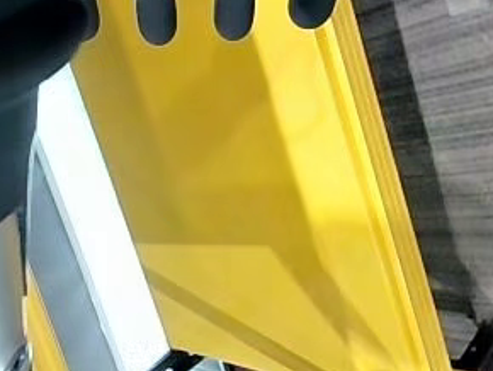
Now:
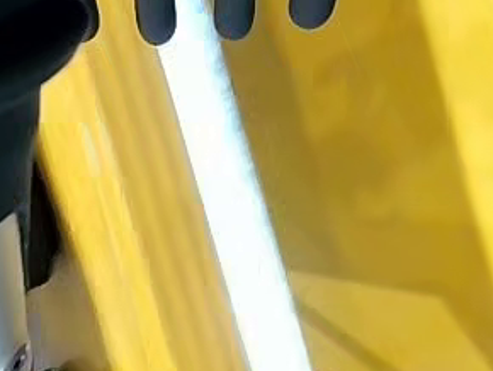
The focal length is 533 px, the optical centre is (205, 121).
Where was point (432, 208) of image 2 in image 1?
[258, 167]
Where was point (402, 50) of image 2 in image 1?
hidden
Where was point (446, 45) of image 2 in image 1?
[257, 10]
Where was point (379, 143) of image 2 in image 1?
[208, 110]
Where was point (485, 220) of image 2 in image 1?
[301, 173]
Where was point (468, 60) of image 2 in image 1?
[276, 24]
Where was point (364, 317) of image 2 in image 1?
[208, 279]
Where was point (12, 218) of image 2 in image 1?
on the gripper
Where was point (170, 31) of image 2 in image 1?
on the gripper
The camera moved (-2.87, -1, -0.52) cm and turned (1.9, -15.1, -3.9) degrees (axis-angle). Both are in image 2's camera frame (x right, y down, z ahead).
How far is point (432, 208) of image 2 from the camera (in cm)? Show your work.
In image 1: (258, 167)
Lens distortion: small
Corrected for the turn = (258, 167) rotated by (-1.9, 15.1, 3.9) degrees = (403, 197)
Disparity in x = 403 - 432 = -29 px
Pixels from centre = 403 - 205 = 198 px
Depth = (focal length * move right - pixels from centre * move ahead) / disparity = (533 * (-2.87) - 198 * (-0.52)) / (-29) = (-1529.71 - (-102.96)) / (-29) = -1426.75 / (-29) = 49.2 cm
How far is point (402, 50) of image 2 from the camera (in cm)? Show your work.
In image 1: hidden, so can't triangulate
Depth by eye ≈ 47.5 cm
